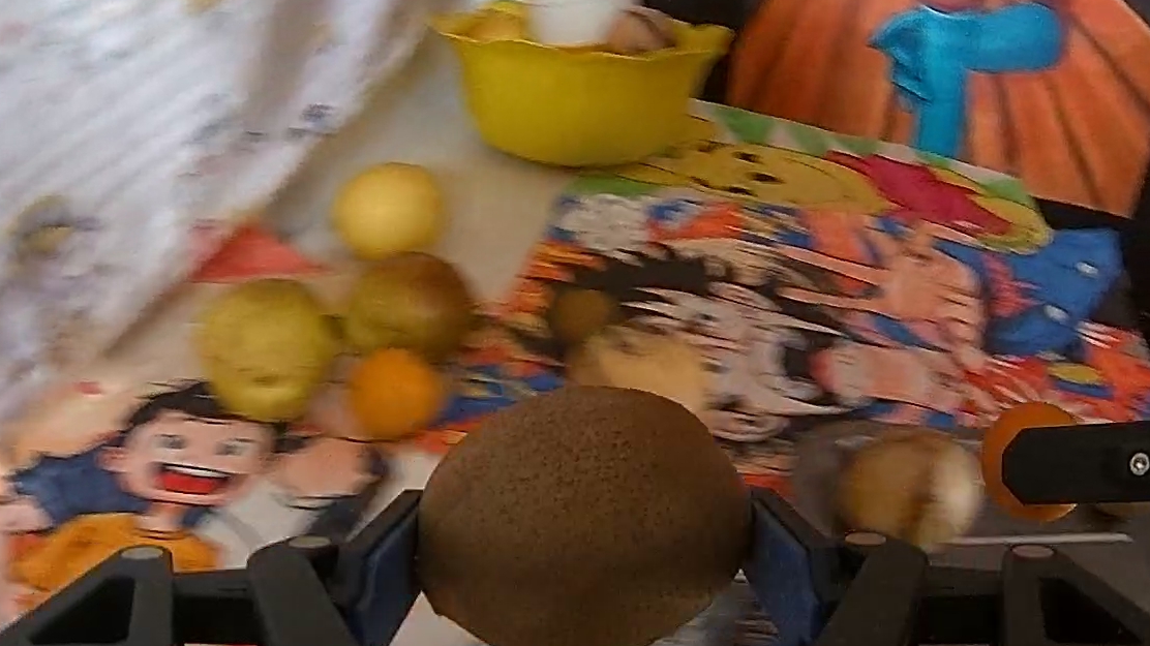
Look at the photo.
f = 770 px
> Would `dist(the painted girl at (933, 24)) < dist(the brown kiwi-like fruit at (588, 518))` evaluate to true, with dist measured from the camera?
no
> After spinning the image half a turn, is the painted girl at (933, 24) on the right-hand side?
no
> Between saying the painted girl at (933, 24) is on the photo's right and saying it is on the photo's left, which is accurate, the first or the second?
the first
